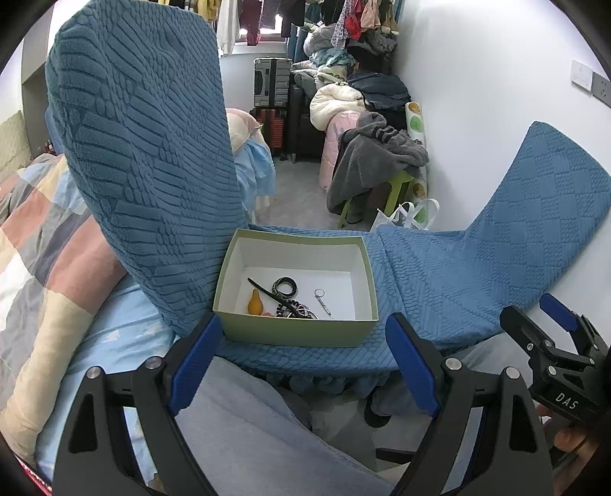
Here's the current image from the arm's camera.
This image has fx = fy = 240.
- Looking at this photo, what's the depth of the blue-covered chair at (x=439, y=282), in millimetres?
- 522 mm
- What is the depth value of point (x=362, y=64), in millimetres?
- 1185 mm
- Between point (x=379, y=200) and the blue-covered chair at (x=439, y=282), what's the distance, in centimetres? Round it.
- 69 cm
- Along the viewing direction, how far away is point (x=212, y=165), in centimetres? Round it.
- 36 cm
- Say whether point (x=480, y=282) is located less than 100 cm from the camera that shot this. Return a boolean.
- true
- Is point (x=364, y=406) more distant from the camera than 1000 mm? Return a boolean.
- false
